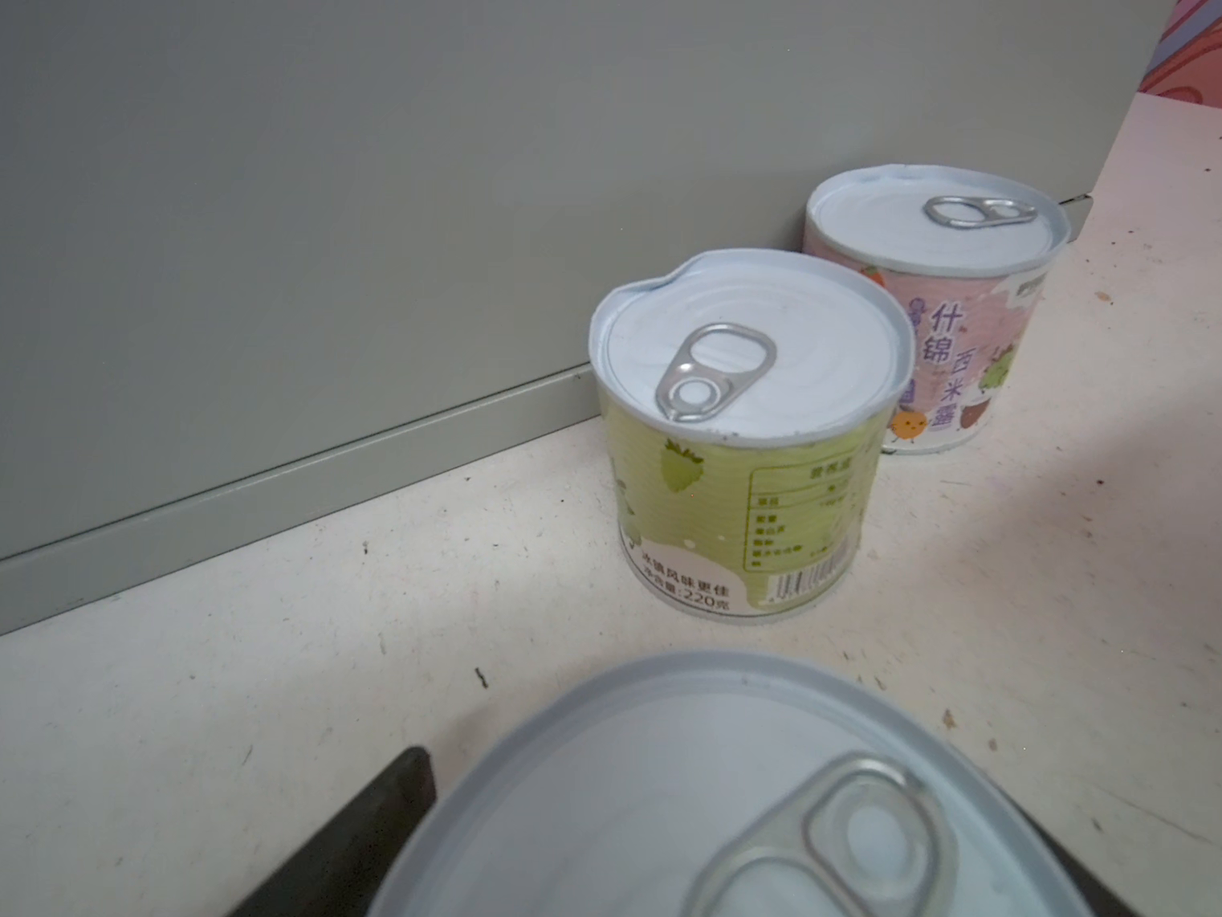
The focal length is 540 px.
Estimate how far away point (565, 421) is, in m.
0.199
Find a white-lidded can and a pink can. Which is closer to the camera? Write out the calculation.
White-lidded can: at (751, 356), depth ~ 12.2 cm
Pink can: at (954, 235), depth ~ 15.8 cm
Comparison: 12.2 < 15.8
Closer to the camera: white-lidded can
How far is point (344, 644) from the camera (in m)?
0.146
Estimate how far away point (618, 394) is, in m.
0.113
